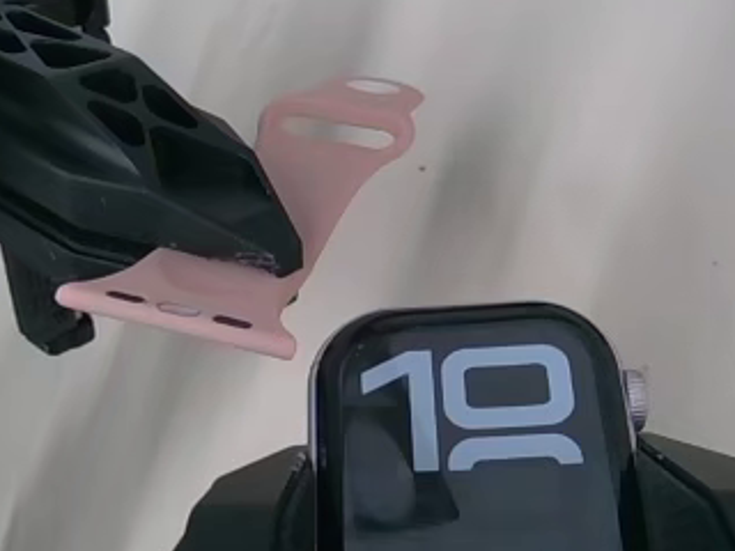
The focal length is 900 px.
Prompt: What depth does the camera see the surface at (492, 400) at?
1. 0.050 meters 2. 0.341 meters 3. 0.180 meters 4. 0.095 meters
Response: 4.

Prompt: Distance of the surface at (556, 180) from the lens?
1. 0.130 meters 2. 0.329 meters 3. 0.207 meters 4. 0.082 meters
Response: 3.

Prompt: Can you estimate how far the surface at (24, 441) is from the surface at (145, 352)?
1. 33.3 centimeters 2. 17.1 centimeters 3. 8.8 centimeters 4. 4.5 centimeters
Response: 3.

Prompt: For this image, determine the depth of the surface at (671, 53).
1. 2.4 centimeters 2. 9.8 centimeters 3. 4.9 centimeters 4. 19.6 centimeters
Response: 4.

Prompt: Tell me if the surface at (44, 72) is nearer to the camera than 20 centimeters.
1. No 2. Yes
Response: 2.

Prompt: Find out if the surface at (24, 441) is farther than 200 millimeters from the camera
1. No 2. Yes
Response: 2.

